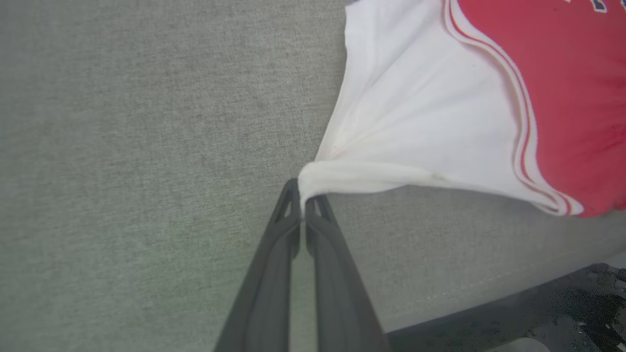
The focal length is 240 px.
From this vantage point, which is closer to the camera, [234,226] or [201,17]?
[234,226]

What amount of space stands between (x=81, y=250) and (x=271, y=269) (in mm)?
108

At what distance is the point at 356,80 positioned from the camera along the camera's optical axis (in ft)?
0.427

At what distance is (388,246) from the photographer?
122mm

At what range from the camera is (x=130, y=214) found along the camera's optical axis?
11.2cm

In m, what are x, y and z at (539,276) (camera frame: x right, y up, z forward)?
(0.127, -0.061, 0.127)

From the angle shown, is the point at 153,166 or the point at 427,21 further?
the point at 427,21

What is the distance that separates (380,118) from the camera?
128mm

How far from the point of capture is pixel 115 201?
4.41 inches

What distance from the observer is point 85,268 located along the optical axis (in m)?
0.106

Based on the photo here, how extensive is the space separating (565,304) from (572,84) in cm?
13.5

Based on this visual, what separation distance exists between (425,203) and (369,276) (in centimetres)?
4.8

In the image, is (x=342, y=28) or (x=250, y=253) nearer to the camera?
(x=250, y=253)

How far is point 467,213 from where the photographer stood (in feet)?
0.422

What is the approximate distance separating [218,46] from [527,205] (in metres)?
0.197

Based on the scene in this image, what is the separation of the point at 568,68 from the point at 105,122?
27.7 centimetres

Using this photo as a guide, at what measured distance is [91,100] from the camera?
12.1 cm

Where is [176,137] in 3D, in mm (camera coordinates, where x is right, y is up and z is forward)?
(-68, 16, 120)

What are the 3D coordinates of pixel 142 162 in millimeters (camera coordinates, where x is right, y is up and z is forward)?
(-83, 3, 116)

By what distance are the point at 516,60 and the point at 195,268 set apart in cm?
21.7

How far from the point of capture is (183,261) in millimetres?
111
